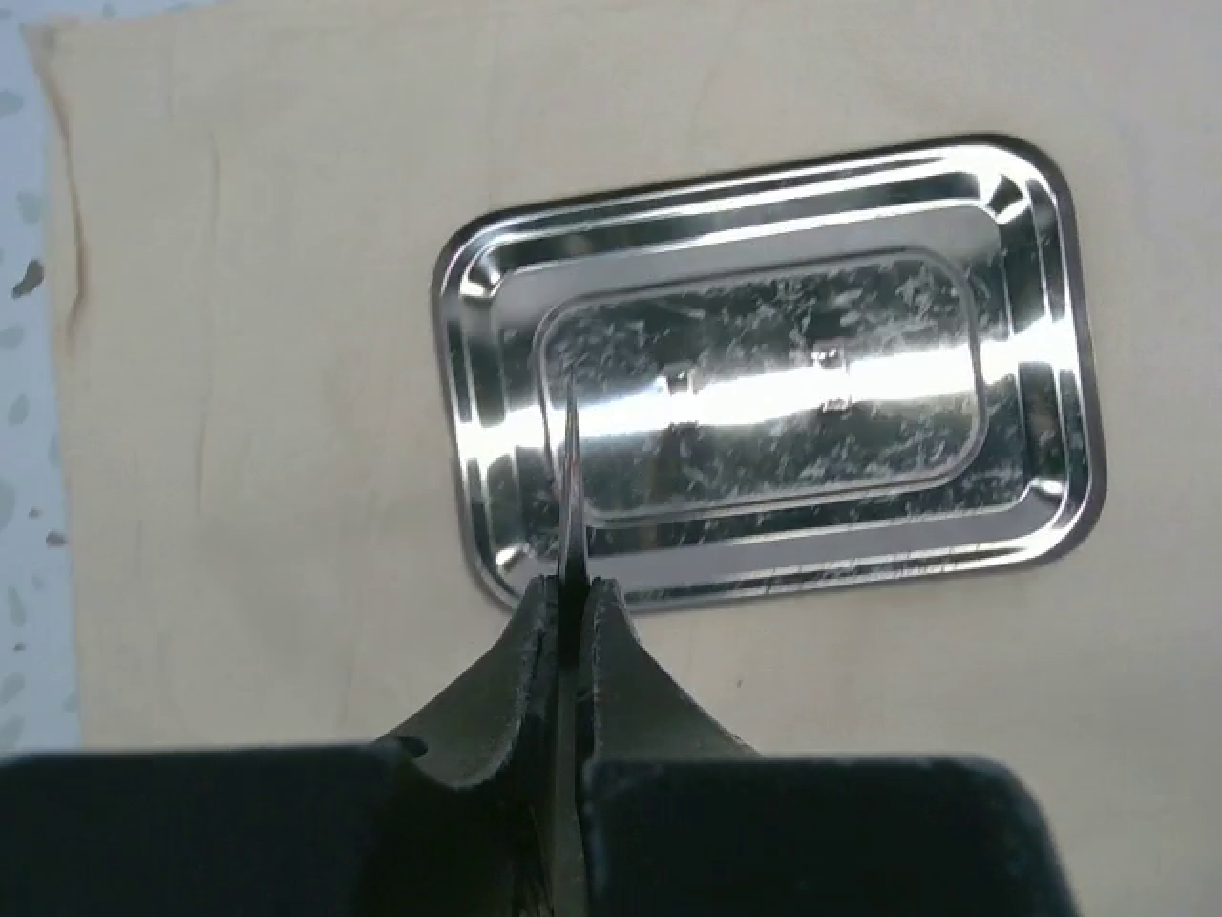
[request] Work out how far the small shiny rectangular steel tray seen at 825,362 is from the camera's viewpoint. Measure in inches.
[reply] approx. 11.4 inches
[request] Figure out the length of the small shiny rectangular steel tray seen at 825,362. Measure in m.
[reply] approx. 0.245 meters
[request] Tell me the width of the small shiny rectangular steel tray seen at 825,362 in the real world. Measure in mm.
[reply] approx. 163 millimeters
